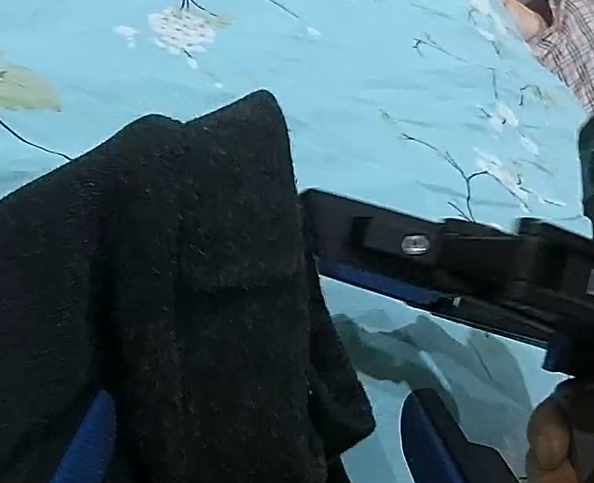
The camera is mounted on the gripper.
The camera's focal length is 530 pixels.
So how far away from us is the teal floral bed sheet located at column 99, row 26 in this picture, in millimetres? 293 millimetres
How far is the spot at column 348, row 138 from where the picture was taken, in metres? 0.322 metres
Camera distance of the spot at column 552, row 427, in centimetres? 15.1 centimetres
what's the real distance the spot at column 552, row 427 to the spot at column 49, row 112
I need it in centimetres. 25.6 centimetres
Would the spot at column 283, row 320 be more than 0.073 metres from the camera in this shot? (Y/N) Y
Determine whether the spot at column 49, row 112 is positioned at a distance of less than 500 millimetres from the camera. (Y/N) Y
